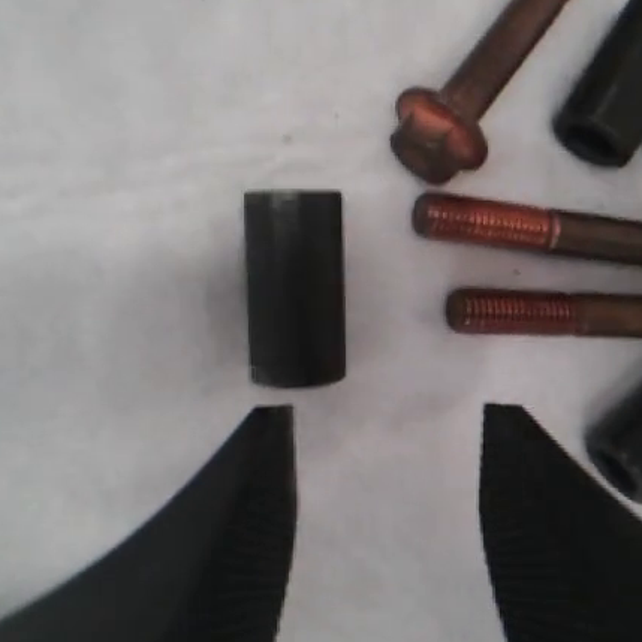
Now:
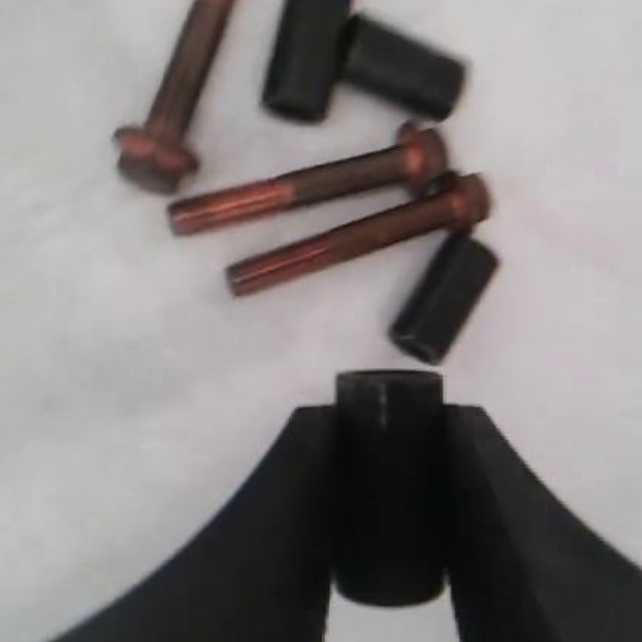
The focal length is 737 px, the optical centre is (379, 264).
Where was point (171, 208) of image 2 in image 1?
[424, 199]
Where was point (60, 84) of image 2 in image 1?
[369, 10]
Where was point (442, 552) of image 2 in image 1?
on the gripper
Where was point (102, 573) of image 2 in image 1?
hidden
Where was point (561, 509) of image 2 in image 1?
on the gripper
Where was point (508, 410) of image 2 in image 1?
out of view
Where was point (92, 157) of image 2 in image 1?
[366, 104]
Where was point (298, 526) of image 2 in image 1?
on the gripper
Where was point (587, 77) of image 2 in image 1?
out of view
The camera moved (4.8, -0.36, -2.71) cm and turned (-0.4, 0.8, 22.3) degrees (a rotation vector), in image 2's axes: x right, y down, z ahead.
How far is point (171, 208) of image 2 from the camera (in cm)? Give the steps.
In image 1: (424, 199)
Lens distortion: small
Without the rotation = (424, 199) rotated by (0.4, -0.8, -22.3) degrees = (385, 184)
Parallax in x = 385 − 171 = 214 px
Pixels from centre = 385 − 379 = 6 px
Depth = (focal length × move right − pixels from centre × move ahead) ÷ parallax = (737 × 4.8 − 6 × (-2.71)) ÷ 214 = (3537.6 − (-16.26)) ÷ 214 = 3553.86 ÷ 214 = 16.6 cm
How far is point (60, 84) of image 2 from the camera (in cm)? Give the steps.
In image 1: (369, 10)
Lens distortion: small
Without the rotation = (369, 10) rotated by (0.4, -0.8, -22.3) degrees = (262, 29)
Parallax in x = 262 − 60 = 202 px
Pixels from centre = 262 − 379 = -117 px
Depth = (focal length × move right − pixels from centre × move ahead) ÷ parallax = (737 × 4.8 − (-117) × (-2.71)) ÷ 202 = (3537.6 − 317.07) ÷ 202 = 3220.53 ÷ 202 = 15.9 cm
